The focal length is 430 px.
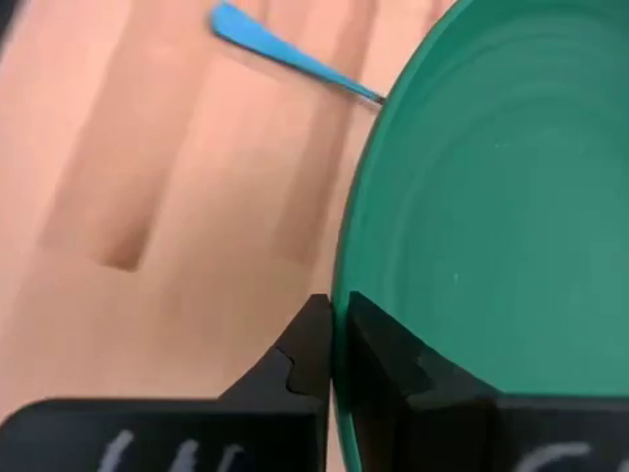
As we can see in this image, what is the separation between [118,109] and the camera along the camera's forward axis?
21.0 cm

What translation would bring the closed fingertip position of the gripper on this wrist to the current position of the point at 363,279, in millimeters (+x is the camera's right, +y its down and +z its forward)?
(11, -7, 12)

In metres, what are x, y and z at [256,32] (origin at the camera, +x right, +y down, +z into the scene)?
(-0.035, -0.120, 0.247)

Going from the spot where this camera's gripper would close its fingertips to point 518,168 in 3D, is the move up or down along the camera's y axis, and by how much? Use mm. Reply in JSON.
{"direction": "up", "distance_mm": 42}

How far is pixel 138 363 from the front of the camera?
203 mm

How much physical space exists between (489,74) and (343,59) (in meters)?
0.154

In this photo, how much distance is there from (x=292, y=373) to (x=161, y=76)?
205 millimetres

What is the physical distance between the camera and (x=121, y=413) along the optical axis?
0.034 m

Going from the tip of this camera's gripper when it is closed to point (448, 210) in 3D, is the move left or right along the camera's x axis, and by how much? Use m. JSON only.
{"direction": "right", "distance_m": 0.040}

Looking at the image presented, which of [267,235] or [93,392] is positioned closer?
[93,392]

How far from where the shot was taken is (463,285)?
0.462 ft

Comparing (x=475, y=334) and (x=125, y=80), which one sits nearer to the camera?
(x=475, y=334)

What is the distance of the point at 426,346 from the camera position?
0.075m

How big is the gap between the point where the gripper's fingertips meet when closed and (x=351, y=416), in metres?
0.030

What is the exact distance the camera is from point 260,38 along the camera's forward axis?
24.8 cm

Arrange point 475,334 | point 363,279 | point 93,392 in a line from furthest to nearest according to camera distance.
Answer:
point 93,392
point 475,334
point 363,279

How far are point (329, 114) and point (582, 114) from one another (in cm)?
14.3

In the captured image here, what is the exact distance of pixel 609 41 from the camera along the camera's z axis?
0.161 metres

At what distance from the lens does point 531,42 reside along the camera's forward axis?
147 millimetres

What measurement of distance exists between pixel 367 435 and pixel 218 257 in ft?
0.545

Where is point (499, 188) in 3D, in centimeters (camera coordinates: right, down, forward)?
(6.2, -1.6, 14.7)

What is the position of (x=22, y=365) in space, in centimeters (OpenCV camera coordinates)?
(-13.1, 5.8, 18.1)

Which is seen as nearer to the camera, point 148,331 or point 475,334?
point 475,334

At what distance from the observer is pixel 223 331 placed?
8.84 inches

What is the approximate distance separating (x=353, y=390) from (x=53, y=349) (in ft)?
0.544

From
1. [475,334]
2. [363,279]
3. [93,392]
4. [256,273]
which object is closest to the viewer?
[363,279]

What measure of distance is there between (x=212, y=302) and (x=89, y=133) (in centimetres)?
10.5
